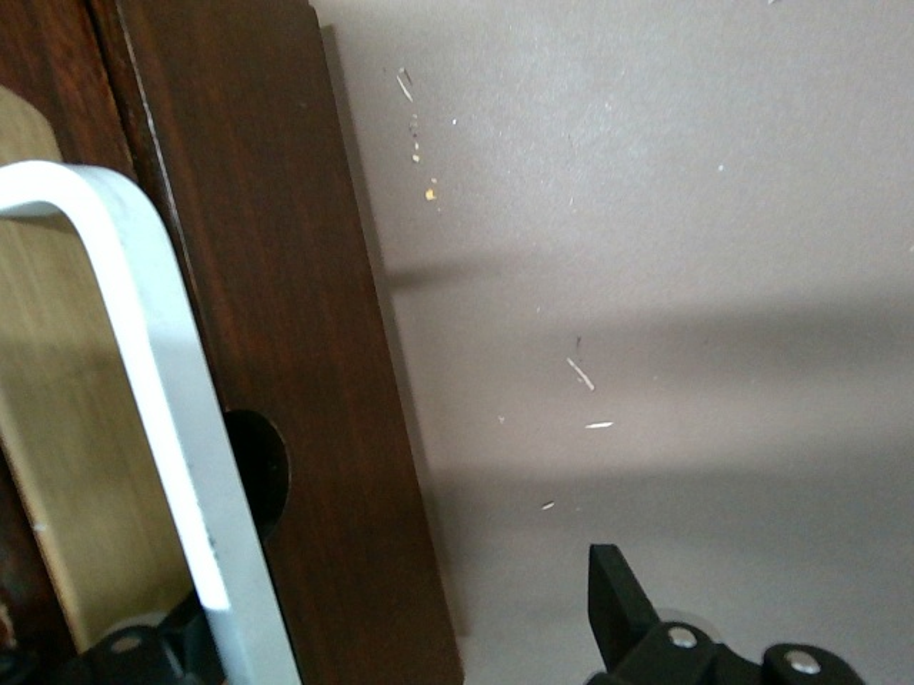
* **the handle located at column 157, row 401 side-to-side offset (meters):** left 0.05
